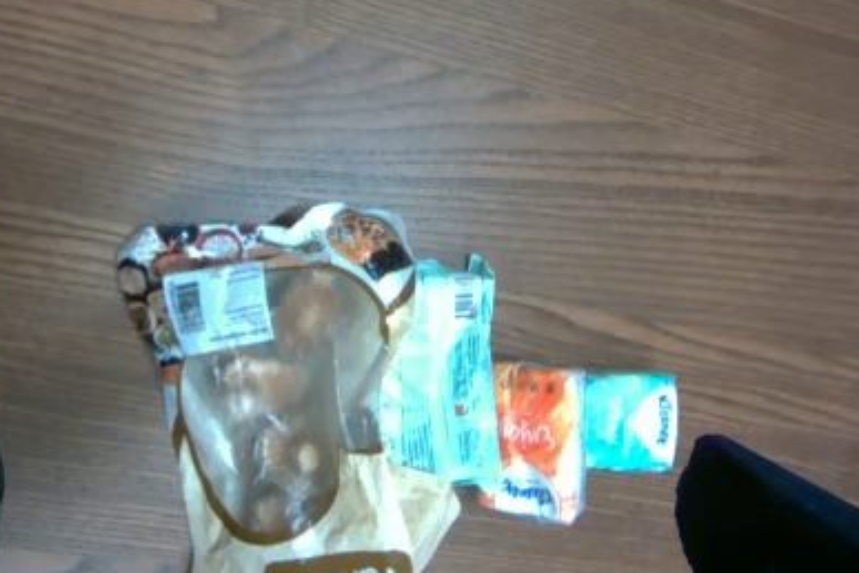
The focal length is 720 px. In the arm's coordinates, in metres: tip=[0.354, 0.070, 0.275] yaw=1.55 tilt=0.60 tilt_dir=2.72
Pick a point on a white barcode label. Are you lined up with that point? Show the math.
White barcode label: pixel (214, 298)
Where the gripper would land, going straight down: (190, 329)
Gap right in the image ≈ 0.011 m
Gap up in the image ≈ 0.015 m
Image right, in the arm's axes = (cos(yaw), sin(yaw)) = (cos(1.55), sin(1.55)) = (0.021, 1.000)
Image up, in the arm's axes = (-sin(yaw), cos(yaw)) = (-1.000, 0.021)
Move = gap right × image right + gap up × image up = 0.011 × (0.021, 1.000) + 0.015 × (-1.000, 0.021) = (-0.015, 0.011) m
New position = tip + move = (0.354, 0.070) + (-0.015, 0.011) = (0.339, 0.081) m
Distance to move = √((-0.015)² + 0.011²) = 0.019 m
Lined up (within 0.02 m)? 0.019 < 0.02, so yes
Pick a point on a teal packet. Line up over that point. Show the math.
Teal packet: pixel (629, 411)
Where the gripper would land, going straight down: (190, 329)
Gap right in the image ≈ 0.242 m
Gap up in the image ≈ -0.048 m
Image right, in the arm's axes = (cos(yaw), sin(yaw)) = (cos(1.55), sin(1.55)) = (0.021, 1.000)
Image up, in the arm's axes = (-sin(yaw), cos(yaw)) = (-1.000, 0.021)
Move = gap right × image right + gap up × image up = 0.242 × (0.021, 1.000) + (-0.048) × (-1.000, 0.021) = (0.053, 0.241) m
New position = tip + move = (0.354, 0.070) + (0.053, 0.241) = (0.407, 0.311) m
Distance to move = √(0.053² + 0.241²) = 0.247 m
Lined up already (within 0.02 m)? 0.247 ≥ 0.02, so no
